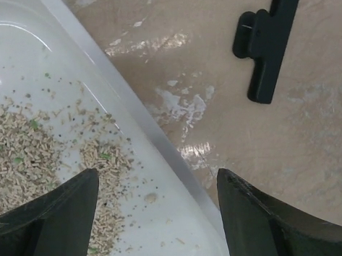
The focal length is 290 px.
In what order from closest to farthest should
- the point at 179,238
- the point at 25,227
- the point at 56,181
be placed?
1. the point at 25,227
2. the point at 56,181
3. the point at 179,238

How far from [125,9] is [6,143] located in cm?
14.1

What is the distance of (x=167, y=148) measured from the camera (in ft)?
0.55

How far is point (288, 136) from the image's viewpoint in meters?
0.27

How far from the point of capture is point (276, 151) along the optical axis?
0.27m

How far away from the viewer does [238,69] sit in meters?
0.25

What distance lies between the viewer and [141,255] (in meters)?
0.26

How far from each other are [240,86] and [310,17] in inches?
3.24

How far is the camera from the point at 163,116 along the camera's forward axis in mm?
241

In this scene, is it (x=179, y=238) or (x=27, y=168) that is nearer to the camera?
(x=27, y=168)

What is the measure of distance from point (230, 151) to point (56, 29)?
6.91 inches

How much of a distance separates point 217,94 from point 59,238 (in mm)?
186

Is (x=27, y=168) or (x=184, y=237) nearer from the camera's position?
(x=27, y=168)

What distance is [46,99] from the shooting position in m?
0.22

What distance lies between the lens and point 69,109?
0.737 feet

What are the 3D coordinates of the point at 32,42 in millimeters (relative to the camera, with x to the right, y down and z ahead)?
(-103, -64, 210)

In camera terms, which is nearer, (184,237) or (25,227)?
(25,227)

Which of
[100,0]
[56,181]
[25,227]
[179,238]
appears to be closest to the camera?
[25,227]

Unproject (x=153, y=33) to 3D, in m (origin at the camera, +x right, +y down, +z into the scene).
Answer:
(-0.014, -0.074, 0.225)

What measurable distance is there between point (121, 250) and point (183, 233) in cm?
6.0

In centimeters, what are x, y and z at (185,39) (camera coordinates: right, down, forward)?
(1.1, -7.1, 23.2)

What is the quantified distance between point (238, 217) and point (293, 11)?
0.20 m

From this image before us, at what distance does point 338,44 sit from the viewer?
258 mm
